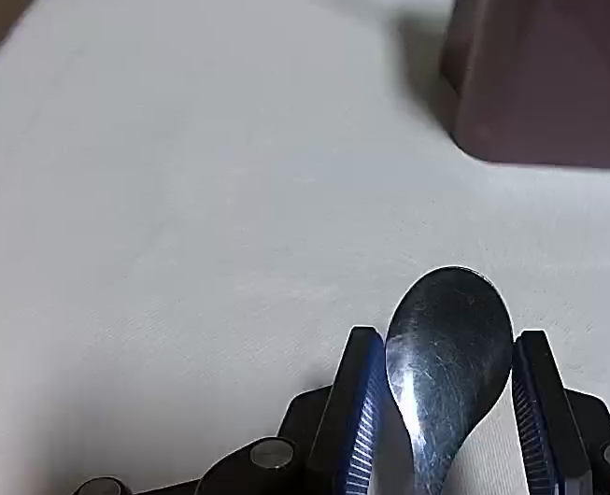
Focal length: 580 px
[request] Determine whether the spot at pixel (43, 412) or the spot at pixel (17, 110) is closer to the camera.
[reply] the spot at pixel (43, 412)
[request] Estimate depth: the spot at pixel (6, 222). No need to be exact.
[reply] about 0.20m
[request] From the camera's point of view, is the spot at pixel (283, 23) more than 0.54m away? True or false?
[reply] false
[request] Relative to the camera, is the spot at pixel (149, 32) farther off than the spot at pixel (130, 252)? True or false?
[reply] true
